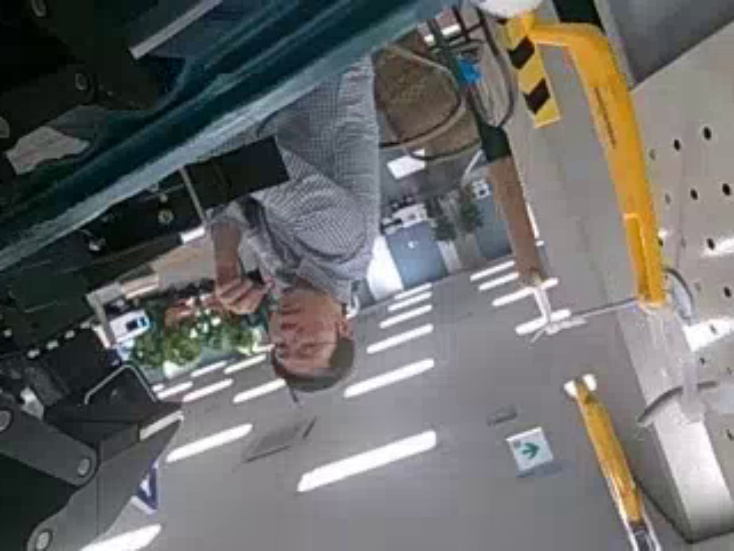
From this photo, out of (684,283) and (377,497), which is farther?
(377,497)

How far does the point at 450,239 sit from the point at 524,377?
7.703ft

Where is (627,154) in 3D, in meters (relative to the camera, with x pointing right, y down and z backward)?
(0.081, -0.037, -0.149)

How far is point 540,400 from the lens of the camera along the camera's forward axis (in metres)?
3.375

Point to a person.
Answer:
(313, 219)

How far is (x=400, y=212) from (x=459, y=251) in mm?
847

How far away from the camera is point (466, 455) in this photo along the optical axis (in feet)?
10.602

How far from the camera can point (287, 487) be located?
3.710 metres

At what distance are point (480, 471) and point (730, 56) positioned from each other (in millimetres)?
3205

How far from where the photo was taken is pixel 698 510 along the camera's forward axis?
192.2cm

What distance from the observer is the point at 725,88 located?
207 millimetres

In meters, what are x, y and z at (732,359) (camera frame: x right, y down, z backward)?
(0.220, 0.050, -0.282)

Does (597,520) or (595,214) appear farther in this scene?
(597,520)

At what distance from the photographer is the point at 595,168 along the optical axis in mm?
1784

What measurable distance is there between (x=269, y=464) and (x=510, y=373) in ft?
6.743

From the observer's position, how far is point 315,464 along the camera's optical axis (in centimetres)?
380.3

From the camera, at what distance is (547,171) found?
7.322 ft

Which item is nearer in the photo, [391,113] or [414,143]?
[391,113]
